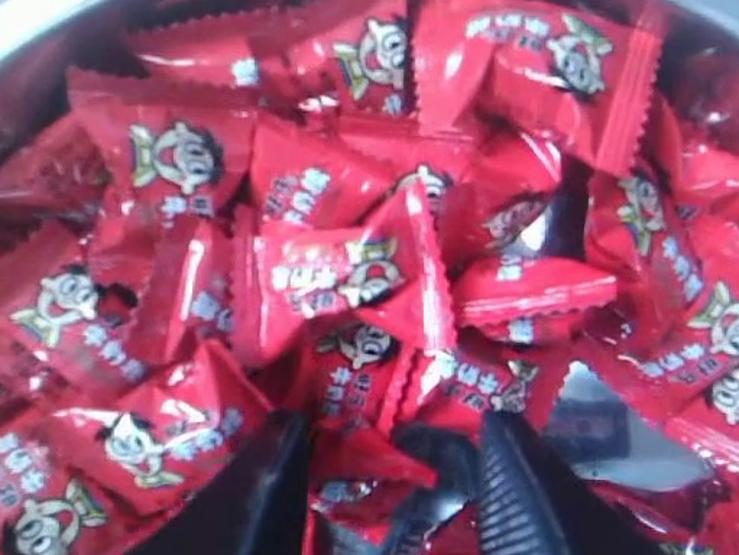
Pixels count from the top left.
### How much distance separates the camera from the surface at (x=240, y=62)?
13.1 centimeters

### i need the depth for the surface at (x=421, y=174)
13.5 centimeters

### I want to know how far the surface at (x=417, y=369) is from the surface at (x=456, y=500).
3.6 centimeters

